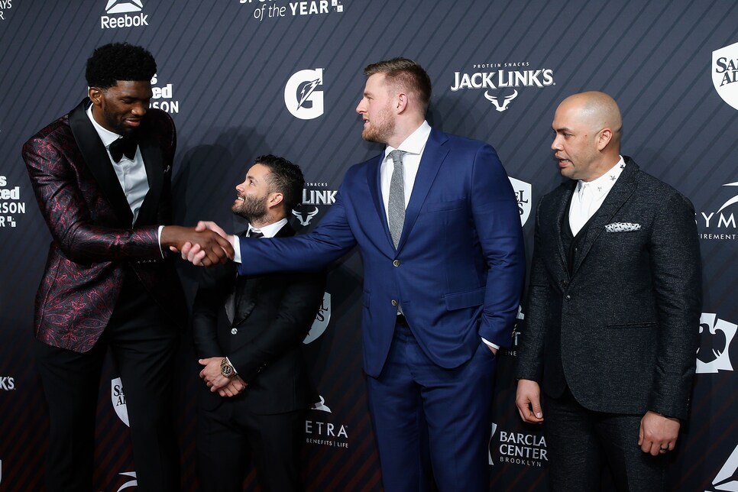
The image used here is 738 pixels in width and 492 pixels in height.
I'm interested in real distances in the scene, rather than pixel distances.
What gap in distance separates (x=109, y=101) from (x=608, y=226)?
183 cm

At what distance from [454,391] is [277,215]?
99cm

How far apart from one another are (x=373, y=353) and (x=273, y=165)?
2.87 feet

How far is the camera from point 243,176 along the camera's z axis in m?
3.08

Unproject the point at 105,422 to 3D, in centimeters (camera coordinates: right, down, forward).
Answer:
(-134, 90, 332)

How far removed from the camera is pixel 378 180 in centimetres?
242

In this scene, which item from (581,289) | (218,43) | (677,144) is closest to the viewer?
(581,289)

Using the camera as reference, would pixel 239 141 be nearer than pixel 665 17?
No

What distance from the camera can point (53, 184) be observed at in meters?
2.42

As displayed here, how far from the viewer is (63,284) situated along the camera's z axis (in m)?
2.55

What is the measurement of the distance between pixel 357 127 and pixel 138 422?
155 centimetres

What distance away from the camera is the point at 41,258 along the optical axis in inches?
131

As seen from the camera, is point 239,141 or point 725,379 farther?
point 239,141

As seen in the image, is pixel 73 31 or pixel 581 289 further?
pixel 73 31

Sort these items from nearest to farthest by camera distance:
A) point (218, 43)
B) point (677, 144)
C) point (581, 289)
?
point (581, 289) → point (677, 144) → point (218, 43)

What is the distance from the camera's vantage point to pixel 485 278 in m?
2.37

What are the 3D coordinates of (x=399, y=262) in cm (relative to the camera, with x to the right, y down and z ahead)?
(11, 6, 230)

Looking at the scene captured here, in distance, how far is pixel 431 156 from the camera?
2.34 m

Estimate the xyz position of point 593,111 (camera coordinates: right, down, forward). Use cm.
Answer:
(74, -44, 215)

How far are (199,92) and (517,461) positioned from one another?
222 cm

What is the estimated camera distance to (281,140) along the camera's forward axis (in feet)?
9.91

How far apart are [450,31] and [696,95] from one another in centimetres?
100

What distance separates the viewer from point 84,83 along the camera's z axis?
3234mm
